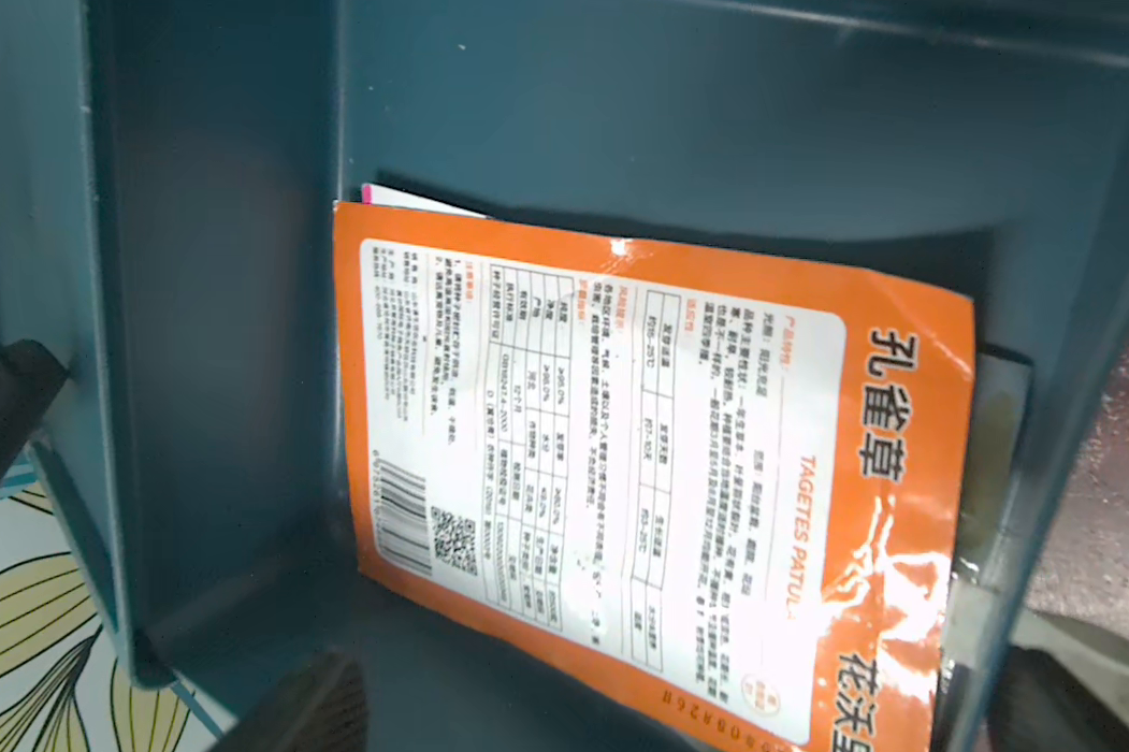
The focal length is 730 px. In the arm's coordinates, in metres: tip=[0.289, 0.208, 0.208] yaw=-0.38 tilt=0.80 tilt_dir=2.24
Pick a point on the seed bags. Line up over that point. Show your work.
Seed bags: at (637, 489)
Where the gripper would land: (878, 536)
Gap right in the picture ≈ -0.050 m
Gap up in the picture ≈ -0.001 m
Picture right, in the arm's axes = (cos(yaw), sin(yaw)) = (cos(-0.38), sin(-0.38)) = (0.929, -0.371)
Picture up, in the arm's axes = (-sin(yaw), cos(yaw)) = (0.371, 0.929)
Move = gap right × picture right + gap up × picture up = -0.050 × (0.929, -0.371) + (-0.001) × (0.371, 0.929) = (-0.047, 0.018) m
Target = tip + move = (0.289, 0.208) + (-0.047, 0.018) = (0.242, 0.226) m
Length of the move = √((-0.047)² + 0.018²) = 0.050 m
Lined up to begin with (within 0.02 m)? 0.050 ≥ 0.02, so no
